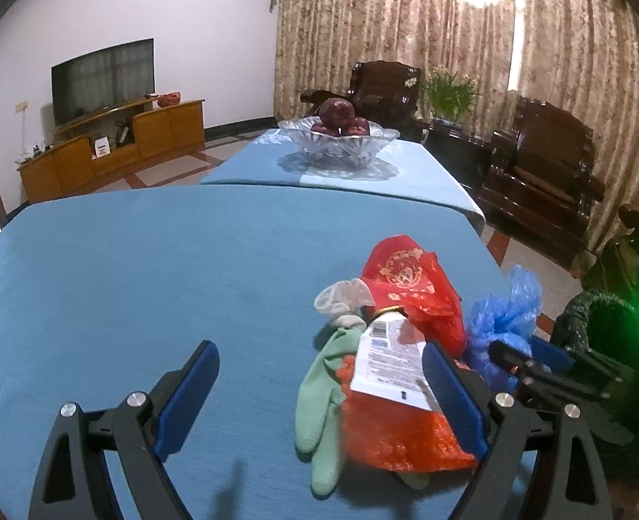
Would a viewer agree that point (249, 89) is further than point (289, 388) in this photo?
Yes

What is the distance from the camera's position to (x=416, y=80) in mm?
1586

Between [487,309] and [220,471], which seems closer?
[220,471]

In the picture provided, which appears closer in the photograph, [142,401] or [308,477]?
[142,401]

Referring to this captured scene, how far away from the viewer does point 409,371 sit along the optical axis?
130 millimetres

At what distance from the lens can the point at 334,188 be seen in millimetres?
483

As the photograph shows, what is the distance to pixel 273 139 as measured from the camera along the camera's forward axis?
813mm

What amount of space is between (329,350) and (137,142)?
289.9cm

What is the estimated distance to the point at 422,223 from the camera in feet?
1.312

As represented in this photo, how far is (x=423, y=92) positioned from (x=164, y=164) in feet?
8.545

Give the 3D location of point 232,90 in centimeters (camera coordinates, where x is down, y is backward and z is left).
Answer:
(-220.2, -293.2, 111.8)

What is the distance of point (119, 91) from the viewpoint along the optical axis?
5.739 ft

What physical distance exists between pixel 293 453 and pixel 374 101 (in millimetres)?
2091

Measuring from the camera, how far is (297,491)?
0.123 meters

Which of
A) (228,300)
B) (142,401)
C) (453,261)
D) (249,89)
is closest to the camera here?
(142,401)

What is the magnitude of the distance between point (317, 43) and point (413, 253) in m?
3.568

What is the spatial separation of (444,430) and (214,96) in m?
3.671

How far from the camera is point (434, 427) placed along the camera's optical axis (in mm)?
105

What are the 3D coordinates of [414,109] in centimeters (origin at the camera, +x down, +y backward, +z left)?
(-139.7, -215.4, -86.7)

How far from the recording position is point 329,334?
0.747ft

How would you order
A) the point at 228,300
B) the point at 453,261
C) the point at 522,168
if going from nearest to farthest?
the point at 228,300 < the point at 453,261 < the point at 522,168

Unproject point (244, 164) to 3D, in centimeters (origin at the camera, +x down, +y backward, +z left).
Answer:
(-22.2, -59.1, 17.2)

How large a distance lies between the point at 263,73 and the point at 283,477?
4123 mm
